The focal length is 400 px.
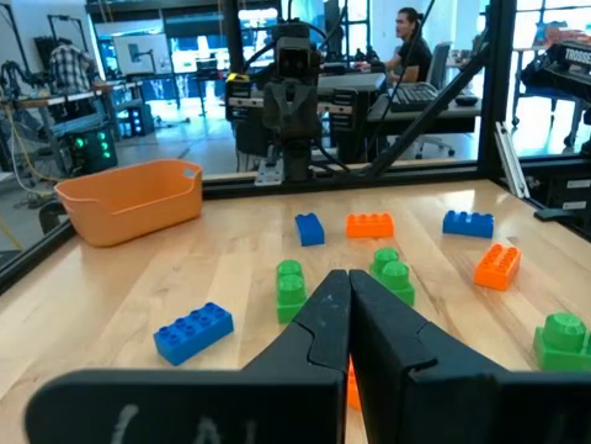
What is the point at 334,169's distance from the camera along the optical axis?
30.84 inches

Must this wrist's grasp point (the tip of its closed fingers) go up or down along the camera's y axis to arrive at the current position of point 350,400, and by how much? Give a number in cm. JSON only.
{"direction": "down", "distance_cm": 10.9}

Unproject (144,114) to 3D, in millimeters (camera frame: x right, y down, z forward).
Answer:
(-1595, -1143, 4288)

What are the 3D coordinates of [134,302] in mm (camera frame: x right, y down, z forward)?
(-175, 88, 440)

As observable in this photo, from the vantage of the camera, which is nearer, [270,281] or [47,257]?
[270,281]

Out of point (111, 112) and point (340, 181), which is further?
point (111, 112)

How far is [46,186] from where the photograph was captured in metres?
3.865

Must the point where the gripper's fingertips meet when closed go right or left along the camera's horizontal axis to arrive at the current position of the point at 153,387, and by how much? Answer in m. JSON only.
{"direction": "left", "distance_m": 0.027}

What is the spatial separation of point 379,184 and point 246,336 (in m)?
0.466

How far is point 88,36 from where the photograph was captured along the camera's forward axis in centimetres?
403.3

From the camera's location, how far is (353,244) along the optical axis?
0.525 metres

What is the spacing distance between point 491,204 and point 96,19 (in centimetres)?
458.1

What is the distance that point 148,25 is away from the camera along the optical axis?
4143mm

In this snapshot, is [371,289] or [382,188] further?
[382,188]

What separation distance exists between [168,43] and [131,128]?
0.955 meters

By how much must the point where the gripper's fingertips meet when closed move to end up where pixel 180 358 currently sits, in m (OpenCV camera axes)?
(-0.112, 0.096, 0.232)

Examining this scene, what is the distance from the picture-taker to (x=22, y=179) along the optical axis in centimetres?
392.2

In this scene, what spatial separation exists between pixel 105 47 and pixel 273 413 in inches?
191.59

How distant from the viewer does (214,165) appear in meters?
3.078

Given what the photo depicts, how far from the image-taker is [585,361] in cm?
28.5

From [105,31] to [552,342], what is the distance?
15.692ft

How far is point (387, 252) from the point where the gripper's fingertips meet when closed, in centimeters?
32.1

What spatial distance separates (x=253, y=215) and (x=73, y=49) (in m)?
3.813

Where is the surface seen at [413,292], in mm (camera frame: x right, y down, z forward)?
(115, 69, 386)

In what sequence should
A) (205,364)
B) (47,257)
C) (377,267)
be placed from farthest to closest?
1. (47,257)
2. (377,267)
3. (205,364)

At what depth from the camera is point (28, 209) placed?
3427mm

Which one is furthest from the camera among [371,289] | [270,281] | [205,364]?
[270,281]
